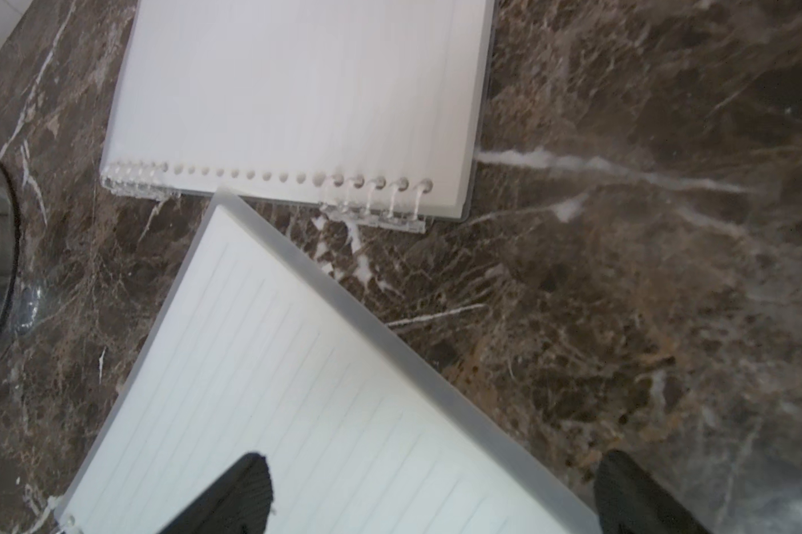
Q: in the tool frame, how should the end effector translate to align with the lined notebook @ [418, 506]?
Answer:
0.6 centimetres left, 4.4 centimetres down
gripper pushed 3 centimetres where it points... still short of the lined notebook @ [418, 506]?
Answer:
no
